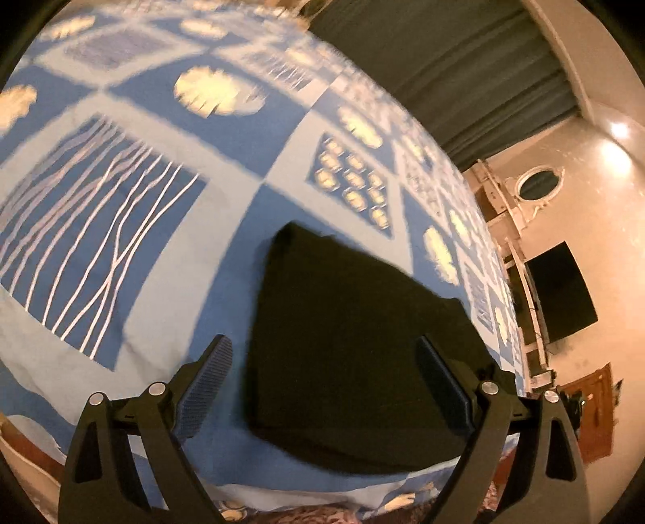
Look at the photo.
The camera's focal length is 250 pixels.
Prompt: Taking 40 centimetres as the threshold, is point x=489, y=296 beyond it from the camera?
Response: yes

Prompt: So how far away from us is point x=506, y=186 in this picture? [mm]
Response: approximately 2328 millimetres

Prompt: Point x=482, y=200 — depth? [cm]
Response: approximately 234.3 centimetres

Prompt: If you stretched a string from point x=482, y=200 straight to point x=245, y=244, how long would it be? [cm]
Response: approximately 298.7 centimetres

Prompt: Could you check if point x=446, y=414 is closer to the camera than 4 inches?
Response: yes

